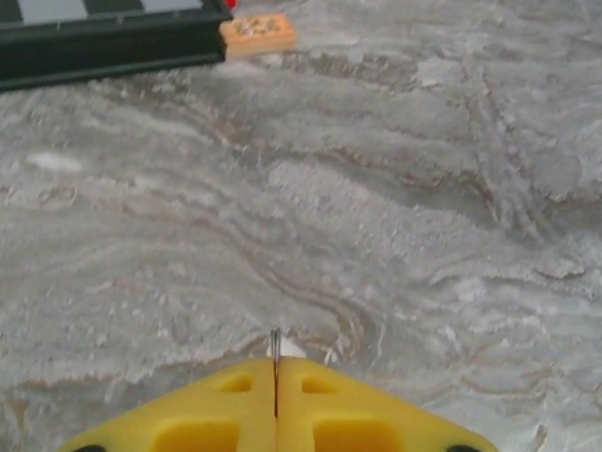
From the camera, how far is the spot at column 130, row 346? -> 28.4 centimeters
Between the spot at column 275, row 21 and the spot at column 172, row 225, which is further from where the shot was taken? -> The spot at column 275, row 21
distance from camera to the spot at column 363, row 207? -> 37.2 centimeters
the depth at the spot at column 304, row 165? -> 37.8 centimeters
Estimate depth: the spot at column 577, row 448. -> 32.1 centimeters
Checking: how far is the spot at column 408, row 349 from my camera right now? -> 32.6 centimeters
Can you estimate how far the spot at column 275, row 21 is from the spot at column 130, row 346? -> 27.7 centimeters
